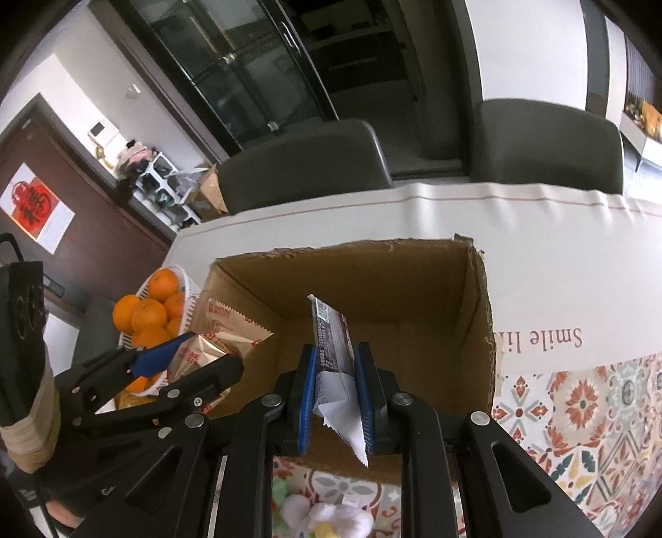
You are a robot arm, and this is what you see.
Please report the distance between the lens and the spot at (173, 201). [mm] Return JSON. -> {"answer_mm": 1448}
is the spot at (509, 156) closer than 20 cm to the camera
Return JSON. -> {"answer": false}
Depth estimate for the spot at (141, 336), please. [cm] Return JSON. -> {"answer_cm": 29.3}
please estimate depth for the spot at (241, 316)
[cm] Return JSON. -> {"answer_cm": 15.5}
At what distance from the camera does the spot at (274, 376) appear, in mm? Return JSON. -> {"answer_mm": 314}
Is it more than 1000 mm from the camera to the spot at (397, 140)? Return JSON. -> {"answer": true}
